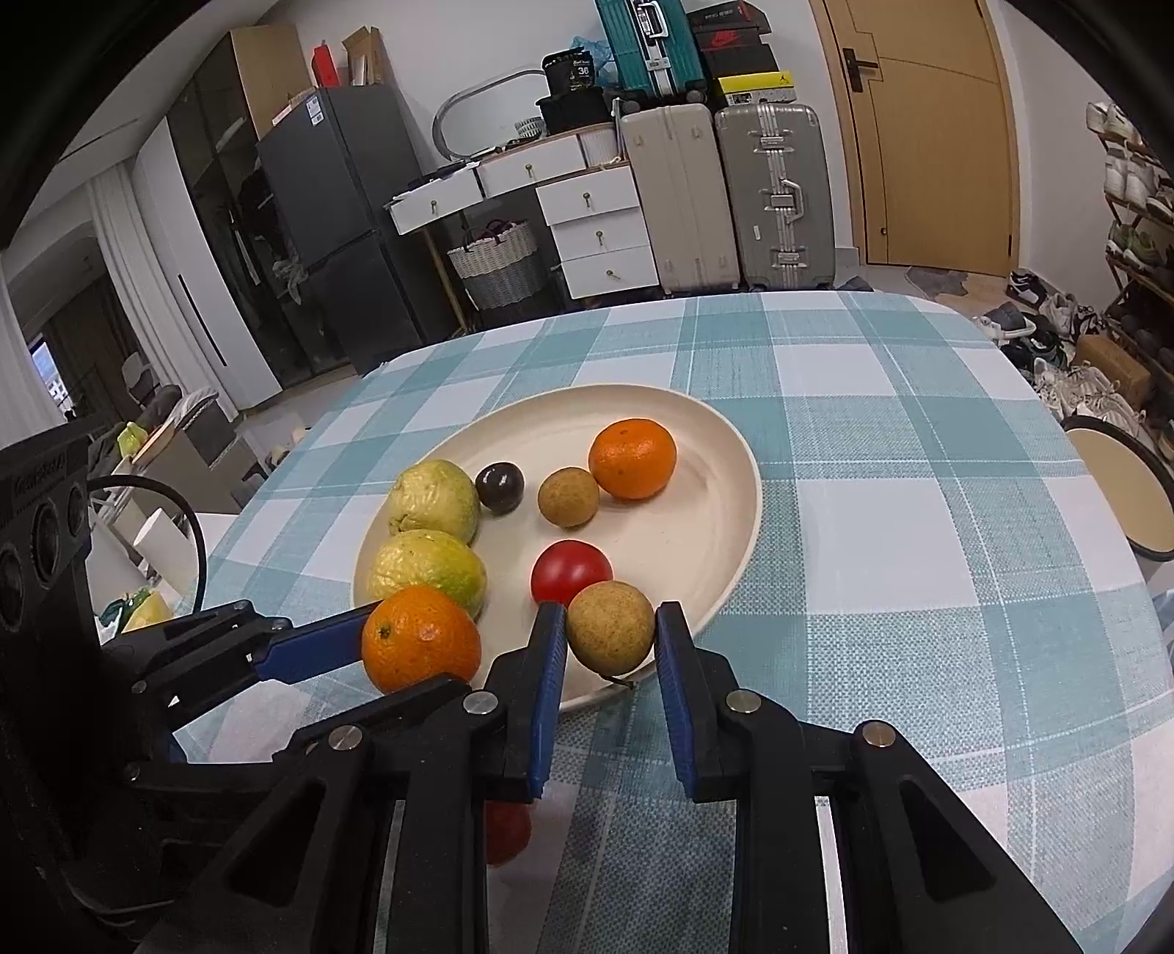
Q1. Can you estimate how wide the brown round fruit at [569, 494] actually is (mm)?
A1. The estimated width of the brown round fruit at [569, 494] is 27 millimeters.

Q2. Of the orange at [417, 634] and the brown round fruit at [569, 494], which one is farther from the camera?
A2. When the brown round fruit at [569, 494] and the orange at [417, 634] are compared by camera distance, the farther is the brown round fruit.

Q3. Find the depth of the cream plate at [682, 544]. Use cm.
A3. The cream plate at [682, 544] sits 18.9 centimeters from the camera.

